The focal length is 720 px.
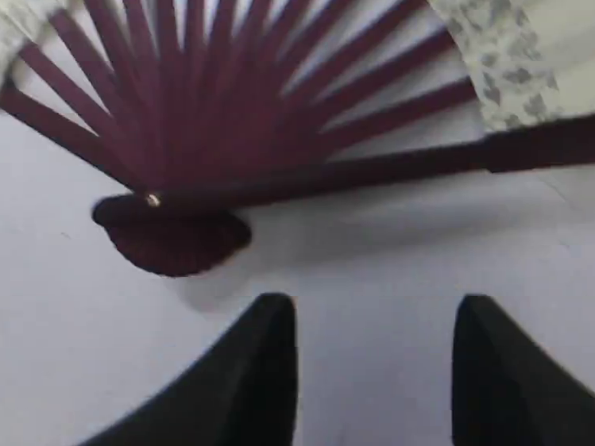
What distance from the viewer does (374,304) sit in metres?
0.249

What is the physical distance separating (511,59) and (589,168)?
4.5 centimetres

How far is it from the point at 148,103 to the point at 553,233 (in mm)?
159

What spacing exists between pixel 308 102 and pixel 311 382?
99 millimetres

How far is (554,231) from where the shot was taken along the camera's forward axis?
0.225 m

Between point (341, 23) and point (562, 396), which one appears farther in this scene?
point (341, 23)

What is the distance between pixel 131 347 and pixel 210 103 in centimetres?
9.9

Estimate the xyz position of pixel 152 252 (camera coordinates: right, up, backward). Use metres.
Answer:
(-0.052, -0.010, -0.269)

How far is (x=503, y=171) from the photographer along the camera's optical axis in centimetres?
21.9

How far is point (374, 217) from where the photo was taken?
252 millimetres

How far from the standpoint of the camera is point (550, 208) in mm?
226

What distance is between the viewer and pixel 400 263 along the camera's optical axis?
0.809ft

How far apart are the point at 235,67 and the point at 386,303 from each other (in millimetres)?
104

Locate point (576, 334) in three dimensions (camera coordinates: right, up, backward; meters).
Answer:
(0.087, -0.035, -0.220)

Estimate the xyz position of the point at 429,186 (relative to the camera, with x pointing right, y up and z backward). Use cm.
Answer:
(4.5, 1.2, -24.4)

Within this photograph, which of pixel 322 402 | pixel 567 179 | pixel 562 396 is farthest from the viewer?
pixel 322 402

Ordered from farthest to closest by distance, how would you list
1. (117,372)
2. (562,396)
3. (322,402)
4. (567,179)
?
1. (117,372)
2. (322,402)
3. (567,179)
4. (562,396)

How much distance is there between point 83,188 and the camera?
1.009 ft

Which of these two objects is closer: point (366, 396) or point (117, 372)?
point (366, 396)

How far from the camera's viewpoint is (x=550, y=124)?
215 millimetres

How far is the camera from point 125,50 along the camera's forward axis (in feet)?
0.967

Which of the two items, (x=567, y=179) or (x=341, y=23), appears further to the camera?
(x=341, y=23)

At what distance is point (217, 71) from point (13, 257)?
122 mm
